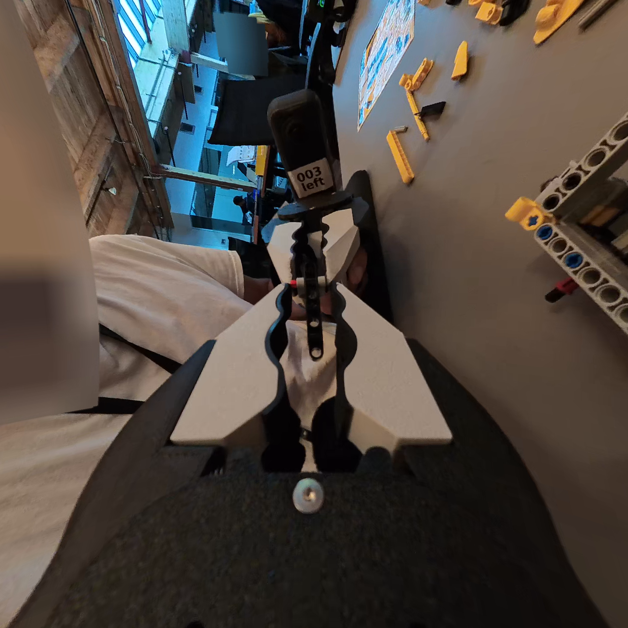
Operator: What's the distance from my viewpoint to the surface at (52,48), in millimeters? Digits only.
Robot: 3161
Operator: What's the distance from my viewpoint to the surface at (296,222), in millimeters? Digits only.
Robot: 223
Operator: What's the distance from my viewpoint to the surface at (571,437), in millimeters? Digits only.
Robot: 123
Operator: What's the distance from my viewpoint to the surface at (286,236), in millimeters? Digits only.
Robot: 202
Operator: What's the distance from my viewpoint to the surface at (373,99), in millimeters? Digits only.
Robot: 359
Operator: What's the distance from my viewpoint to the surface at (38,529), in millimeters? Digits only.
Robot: 209
